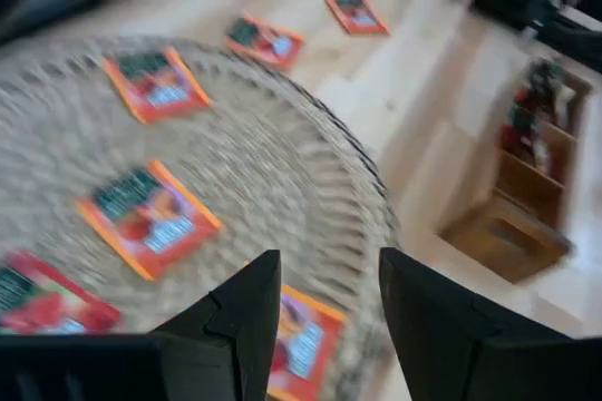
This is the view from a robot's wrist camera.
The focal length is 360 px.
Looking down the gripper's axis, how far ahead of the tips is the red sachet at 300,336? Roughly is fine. 9 centimeters ahead.
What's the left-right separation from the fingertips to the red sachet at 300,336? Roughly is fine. That's 1 centimeter to the left.
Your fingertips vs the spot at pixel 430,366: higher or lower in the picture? In the picture, the fingertips appear higher than the spot at pixel 430,366.
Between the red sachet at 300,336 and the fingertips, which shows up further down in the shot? The red sachet at 300,336 is further down in the shot.
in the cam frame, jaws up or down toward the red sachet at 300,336 Shift down, then it points at the red sachet at 300,336.
